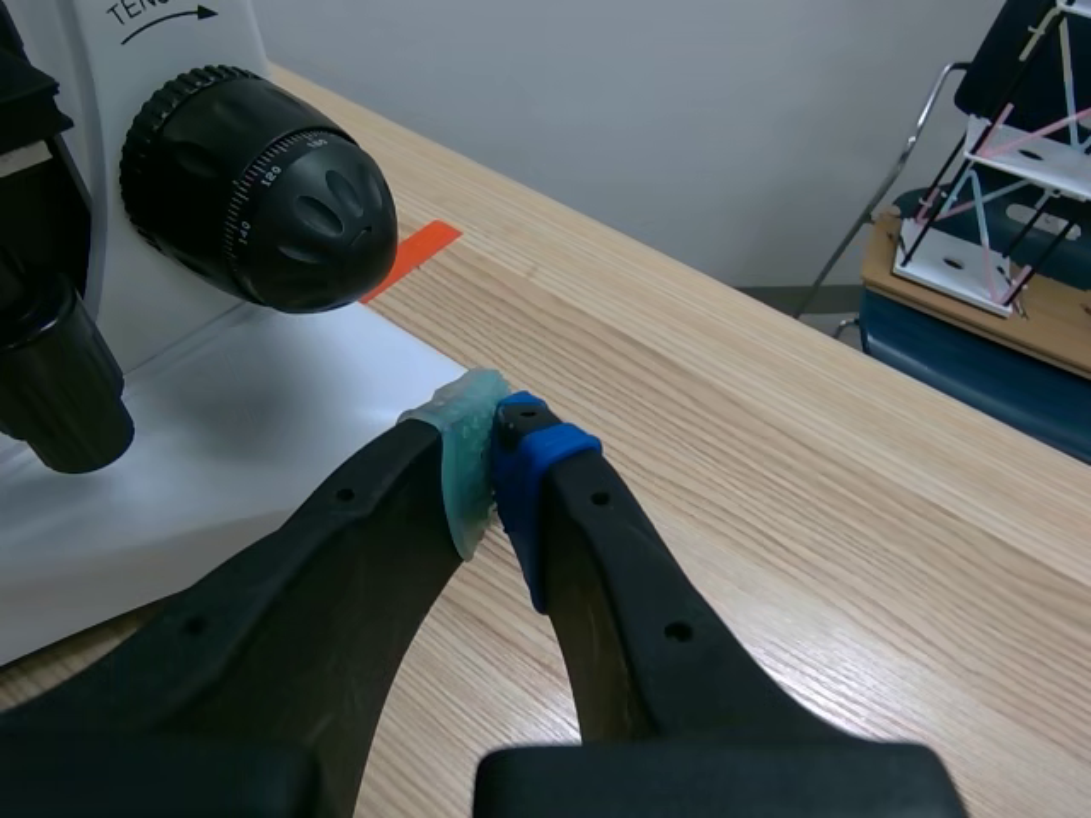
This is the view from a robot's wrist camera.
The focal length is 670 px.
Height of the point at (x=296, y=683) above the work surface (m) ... 0.158
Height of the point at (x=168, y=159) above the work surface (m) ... 0.143
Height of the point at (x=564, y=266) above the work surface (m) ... 0.000
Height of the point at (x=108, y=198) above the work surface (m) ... 0.130
